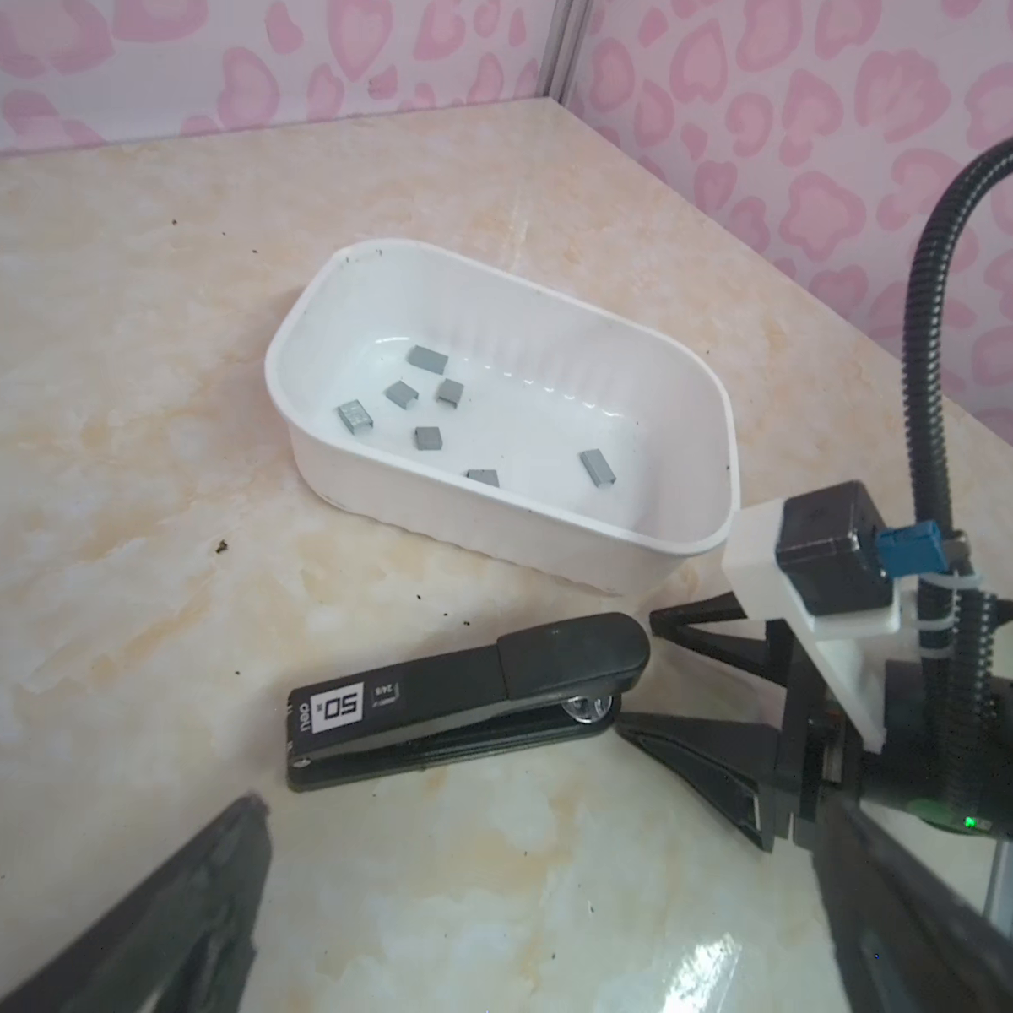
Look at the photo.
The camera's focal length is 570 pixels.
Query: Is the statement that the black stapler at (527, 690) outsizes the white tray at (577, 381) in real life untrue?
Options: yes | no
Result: yes
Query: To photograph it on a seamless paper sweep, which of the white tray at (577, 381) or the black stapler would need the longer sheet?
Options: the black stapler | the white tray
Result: the white tray
